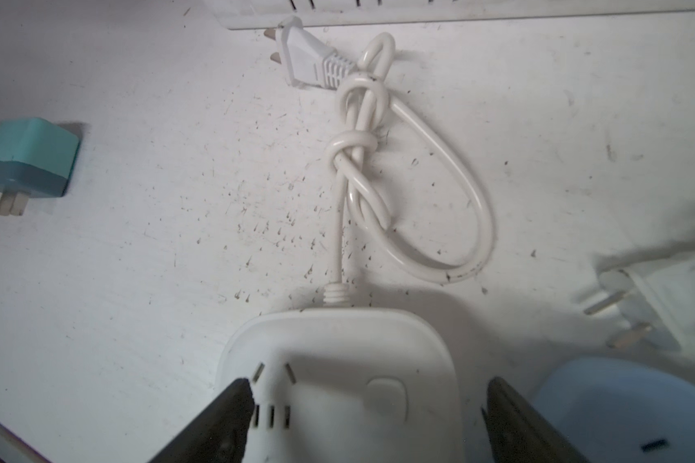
To center the two-pin plug at pixel (304, 52) on the tool axis, the gripper moves 0.03 m to the left and 0.10 m up.
The arm's lateral step to align the jaws with the blue socket block at pixel (635, 417) is 0.08 m to the right.
The gripper's remaining advance to be level with the two-pin plug at pixel (304, 52) is 0.10 m.
The blue socket block at pixel (635, 417) has a depth from the camera of 0.08 m.
